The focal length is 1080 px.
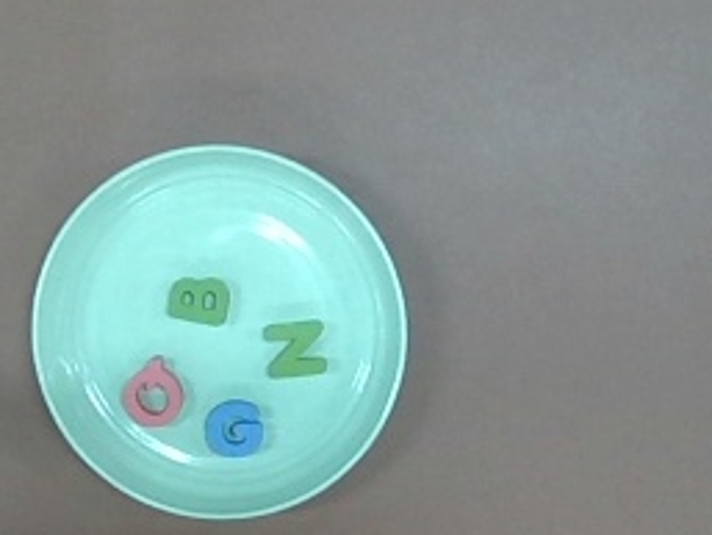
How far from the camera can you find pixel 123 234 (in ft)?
1.92

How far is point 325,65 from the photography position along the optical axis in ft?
1.93

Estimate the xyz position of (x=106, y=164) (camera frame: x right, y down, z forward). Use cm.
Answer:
(-13.5, -5.4, 58.8)

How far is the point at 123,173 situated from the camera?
0.56 m

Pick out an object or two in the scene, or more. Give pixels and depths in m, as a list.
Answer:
- mint green plate (76,253): 0.573 m

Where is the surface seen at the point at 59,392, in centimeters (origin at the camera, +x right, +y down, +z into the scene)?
(-15.9, 6.7, 56.9)

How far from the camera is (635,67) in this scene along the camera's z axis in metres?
0.59

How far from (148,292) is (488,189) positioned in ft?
0.63

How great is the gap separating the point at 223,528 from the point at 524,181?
0.25 m

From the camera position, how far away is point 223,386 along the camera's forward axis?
0.59m

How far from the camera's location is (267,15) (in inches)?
23.06

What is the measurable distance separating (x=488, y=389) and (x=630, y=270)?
3.94 inches

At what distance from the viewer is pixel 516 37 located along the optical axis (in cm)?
58.6

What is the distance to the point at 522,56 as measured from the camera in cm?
58.6

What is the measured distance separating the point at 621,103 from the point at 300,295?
199mm
